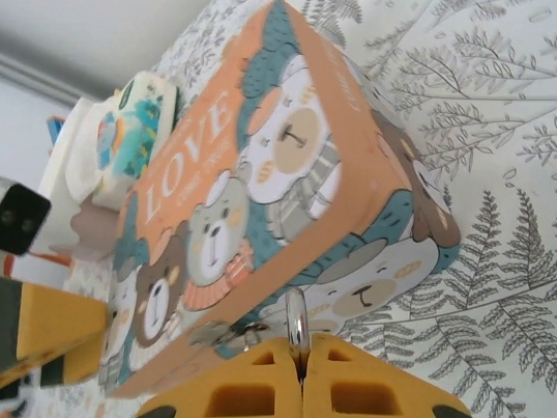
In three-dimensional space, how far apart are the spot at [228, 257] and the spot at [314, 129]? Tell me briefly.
The estimated distance from the spot at [314, 129] to the spot at [228, 257] is 5 cm.
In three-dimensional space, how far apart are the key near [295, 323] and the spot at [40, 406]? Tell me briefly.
The estimated distance from the spot at [40, 406] to the key near [295, 323] is 62 cm.
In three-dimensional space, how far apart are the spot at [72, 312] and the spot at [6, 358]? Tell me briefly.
The estimated distance from the spot at [6, 358] to the spot at [72, 312] is 3 cm.
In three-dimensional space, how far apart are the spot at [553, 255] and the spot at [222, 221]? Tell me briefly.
The estimated distance from the spot at [222, 221] to the spot at [553, 255] is 12 cm.
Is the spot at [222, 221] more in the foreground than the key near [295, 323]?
No.
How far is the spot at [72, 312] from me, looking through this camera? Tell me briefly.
Looking through the camera, the spot at [72, 312] is about 21 cm away.
